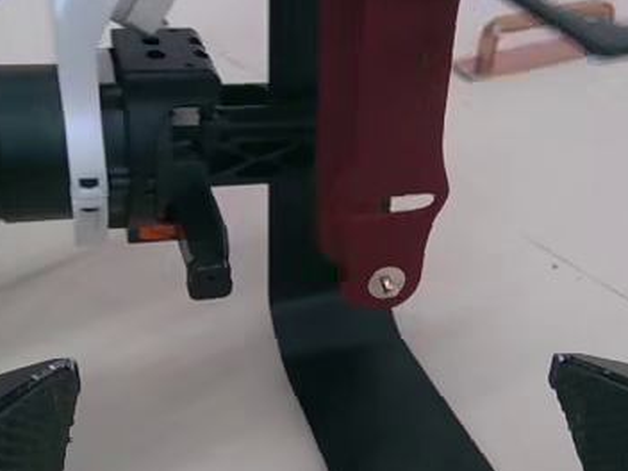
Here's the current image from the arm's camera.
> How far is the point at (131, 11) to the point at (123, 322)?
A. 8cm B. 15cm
B
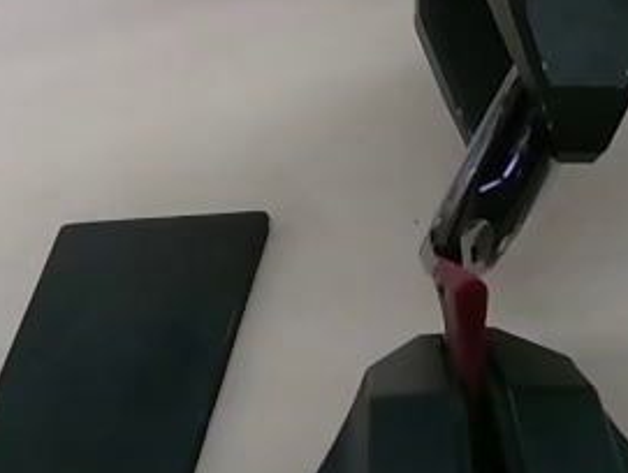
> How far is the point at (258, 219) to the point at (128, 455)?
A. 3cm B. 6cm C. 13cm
B
